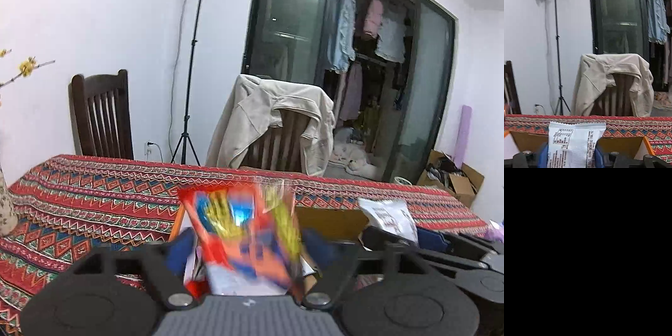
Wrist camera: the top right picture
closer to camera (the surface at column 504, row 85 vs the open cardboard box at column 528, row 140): open cardboard box at column 528, row 140
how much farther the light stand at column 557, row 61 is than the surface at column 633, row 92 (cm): 67.8
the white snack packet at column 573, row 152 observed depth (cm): 12.1
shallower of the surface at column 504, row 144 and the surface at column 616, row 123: surface at column 504, row 144
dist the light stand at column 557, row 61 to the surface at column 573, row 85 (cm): 34.0
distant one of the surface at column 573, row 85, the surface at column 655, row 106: surface at column 655, row 106
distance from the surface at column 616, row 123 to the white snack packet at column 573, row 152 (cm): 44.1
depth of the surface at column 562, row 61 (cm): 177.9
